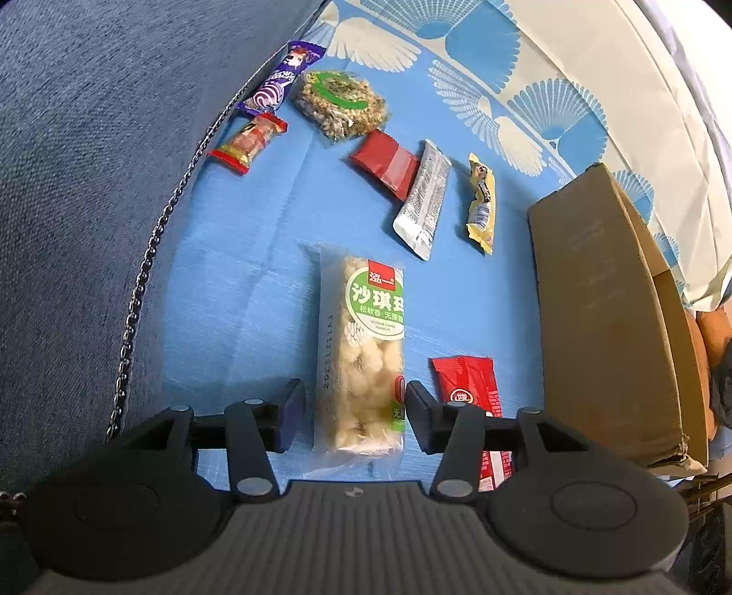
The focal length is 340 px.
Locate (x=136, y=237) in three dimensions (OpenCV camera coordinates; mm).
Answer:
(-83, -26, 107)

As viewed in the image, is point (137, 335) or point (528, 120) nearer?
point (137, 335)

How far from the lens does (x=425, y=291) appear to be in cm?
25.2

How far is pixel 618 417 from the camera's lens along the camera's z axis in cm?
20.4

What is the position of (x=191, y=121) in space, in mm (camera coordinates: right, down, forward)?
(-72, -80, 120)

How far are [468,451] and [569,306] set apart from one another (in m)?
0.30

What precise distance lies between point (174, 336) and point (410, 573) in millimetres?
154

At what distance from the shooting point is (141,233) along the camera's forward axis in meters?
0.11

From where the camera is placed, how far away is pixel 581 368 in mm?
259

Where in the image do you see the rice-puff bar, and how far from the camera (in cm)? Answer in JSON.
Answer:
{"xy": [366, 348], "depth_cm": 16.8}

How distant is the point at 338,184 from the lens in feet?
0.82

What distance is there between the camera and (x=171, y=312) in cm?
15.7

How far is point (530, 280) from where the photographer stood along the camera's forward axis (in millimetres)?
349

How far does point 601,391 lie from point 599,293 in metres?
0.10

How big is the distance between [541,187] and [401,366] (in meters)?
0.48

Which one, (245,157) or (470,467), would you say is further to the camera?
(245,157)

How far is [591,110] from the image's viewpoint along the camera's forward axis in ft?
1.55

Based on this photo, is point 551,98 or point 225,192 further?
point 551,98
